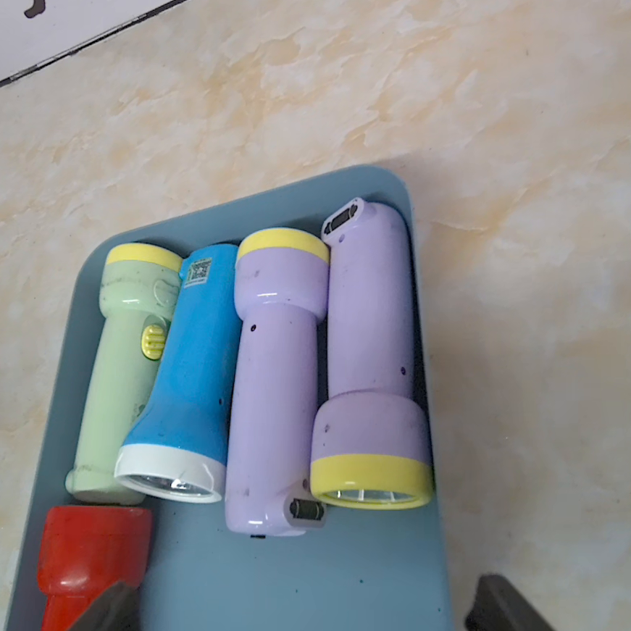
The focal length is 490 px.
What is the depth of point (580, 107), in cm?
23.7
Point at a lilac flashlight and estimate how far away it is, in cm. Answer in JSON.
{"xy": [282, 259], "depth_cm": 21.6}
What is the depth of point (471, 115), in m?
0.26
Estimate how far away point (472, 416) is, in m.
0.20
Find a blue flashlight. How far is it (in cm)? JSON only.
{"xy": [171, 461], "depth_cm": 20.0}
